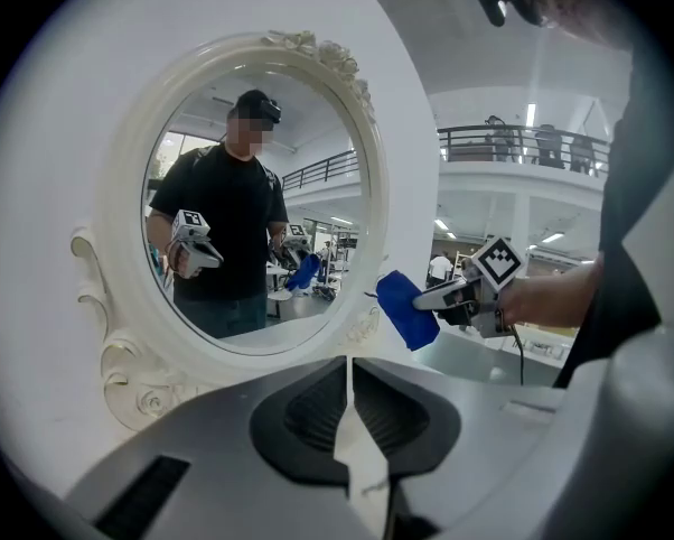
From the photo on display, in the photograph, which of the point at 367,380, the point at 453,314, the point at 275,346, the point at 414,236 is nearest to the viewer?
the point at 367,380

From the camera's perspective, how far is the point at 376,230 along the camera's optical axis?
17.85 inches

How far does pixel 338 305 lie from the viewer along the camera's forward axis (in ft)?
1.45

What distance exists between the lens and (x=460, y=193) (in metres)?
2.41

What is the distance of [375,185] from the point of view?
1.377 feet

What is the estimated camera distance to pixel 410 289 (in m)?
0.30

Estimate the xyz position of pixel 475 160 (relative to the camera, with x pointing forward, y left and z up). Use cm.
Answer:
(205.2, -229.8, 186.9)

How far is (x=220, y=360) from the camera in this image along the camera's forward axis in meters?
0.21

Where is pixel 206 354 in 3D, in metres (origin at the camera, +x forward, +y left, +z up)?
(0.195, 0.189, -0.120)

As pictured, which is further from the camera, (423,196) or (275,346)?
(423,196)

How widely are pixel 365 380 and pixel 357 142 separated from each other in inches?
19.43

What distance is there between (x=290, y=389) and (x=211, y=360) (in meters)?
0.23

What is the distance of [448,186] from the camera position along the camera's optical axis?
93.29 inches

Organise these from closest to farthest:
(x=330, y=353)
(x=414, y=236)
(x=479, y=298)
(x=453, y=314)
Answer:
(x=479, y=298) < (x=453, y=314) < (x=330, y=353) < (x=414, y=236)

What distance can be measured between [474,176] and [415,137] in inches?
97.53

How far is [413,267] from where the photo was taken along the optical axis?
76.1 centimetres

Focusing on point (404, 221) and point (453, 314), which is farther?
point (404, 221)

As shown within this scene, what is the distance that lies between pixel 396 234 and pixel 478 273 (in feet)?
1.15

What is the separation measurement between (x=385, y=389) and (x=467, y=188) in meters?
3.25

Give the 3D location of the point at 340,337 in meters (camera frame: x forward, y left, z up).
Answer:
(0.421, -0.009, -0.177)

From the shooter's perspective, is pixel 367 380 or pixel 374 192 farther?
pixel 374 192

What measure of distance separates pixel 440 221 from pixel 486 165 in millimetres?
2351

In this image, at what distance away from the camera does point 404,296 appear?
0.992 feet
